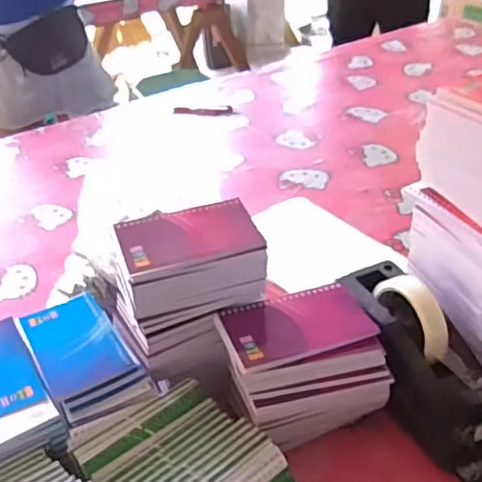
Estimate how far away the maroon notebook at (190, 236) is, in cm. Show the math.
Endpoints: (121, 255), (253, 222)
True span ≈ 13.0 cm
Span in the image = √((253 - 121)² + (255 - 222)²) = 136 px
Focal length ≈ 580 px
Distance from the camera = focal length · true span / span in the image = 580 · 13.0 / 136 = 55.4 cm
